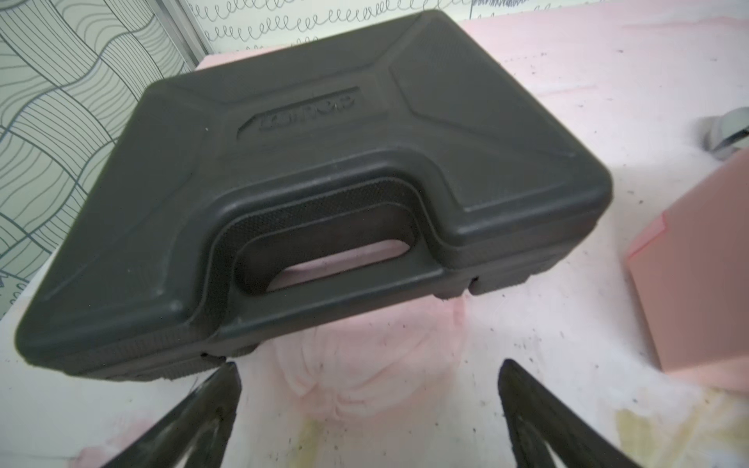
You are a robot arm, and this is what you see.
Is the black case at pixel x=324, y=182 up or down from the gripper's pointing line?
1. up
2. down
1.
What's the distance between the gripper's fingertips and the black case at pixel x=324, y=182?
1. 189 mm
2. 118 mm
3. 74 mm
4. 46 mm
3.
